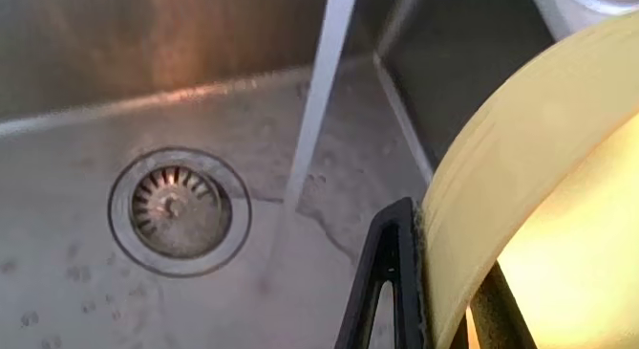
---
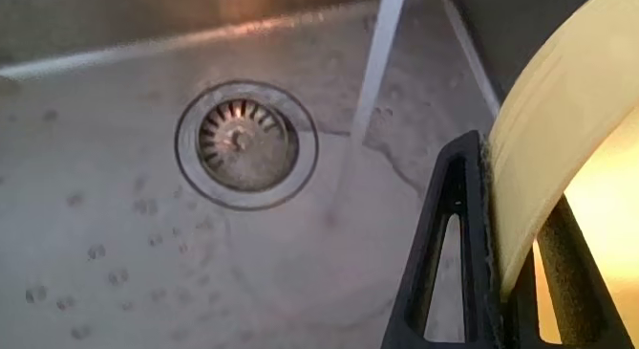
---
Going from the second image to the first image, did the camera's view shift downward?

no

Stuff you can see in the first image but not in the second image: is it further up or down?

up

